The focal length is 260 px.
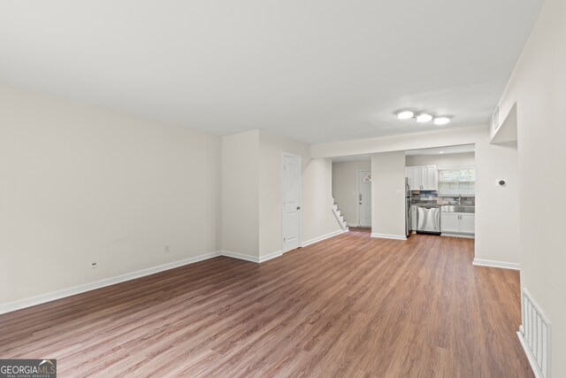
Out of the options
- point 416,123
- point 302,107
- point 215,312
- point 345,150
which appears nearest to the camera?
point 215,312

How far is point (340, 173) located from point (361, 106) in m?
6.38

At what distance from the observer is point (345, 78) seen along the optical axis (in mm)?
2836

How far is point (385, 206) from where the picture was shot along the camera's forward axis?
24.7ft

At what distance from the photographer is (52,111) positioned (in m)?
3.33

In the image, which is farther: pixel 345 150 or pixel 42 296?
pixel 345 150

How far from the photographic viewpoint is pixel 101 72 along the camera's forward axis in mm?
2672

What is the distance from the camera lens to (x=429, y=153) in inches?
327

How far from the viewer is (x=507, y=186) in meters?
4.46

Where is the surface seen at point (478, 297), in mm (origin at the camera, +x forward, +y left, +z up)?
(3340, -2524, -1396)

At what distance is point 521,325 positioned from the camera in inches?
96.5

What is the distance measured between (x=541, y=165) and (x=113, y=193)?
485cm

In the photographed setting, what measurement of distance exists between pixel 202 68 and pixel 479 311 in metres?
4.04

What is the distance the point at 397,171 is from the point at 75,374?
7493mm

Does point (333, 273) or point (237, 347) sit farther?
point (333, 273)

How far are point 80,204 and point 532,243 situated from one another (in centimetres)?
498

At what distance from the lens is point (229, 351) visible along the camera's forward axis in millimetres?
2227

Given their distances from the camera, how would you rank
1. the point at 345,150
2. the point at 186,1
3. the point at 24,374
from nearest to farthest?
the point at 186,1, the point at 24,374, the point at 345,150

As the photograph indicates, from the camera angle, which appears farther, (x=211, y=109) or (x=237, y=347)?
(x=211, y=109)

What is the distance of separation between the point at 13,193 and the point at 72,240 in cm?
84

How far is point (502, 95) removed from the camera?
3232mm

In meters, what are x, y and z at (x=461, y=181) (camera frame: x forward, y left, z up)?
(8.30, -5.73, 0.26)

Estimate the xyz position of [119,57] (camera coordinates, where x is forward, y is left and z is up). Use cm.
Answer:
(239, 151, 121)
